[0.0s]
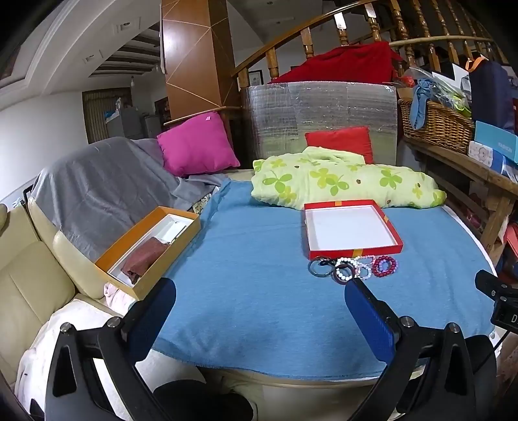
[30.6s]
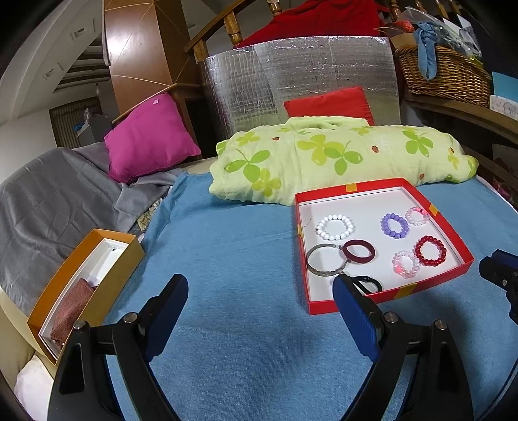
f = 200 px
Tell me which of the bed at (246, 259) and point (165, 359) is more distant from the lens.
the bed at (246, 259)
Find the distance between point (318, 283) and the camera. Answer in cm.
25.5 cm
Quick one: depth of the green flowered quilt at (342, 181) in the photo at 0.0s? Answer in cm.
68.6 cm
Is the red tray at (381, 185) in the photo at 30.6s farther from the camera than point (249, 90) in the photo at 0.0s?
nope
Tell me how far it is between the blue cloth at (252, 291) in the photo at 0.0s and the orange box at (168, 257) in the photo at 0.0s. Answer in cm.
27.7 cm
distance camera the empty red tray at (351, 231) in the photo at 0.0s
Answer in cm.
55.7 cm
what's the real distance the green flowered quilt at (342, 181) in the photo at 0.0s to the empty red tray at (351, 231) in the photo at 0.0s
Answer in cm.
22.4 cm
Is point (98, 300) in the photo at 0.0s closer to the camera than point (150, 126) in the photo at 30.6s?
yep
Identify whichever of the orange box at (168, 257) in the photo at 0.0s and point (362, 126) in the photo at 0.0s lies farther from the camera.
point (362, 126) in the photo at 0.0s
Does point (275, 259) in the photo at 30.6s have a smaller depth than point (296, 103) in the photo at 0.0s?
yep
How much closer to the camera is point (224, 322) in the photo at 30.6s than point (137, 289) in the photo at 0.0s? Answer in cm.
17.7 cm
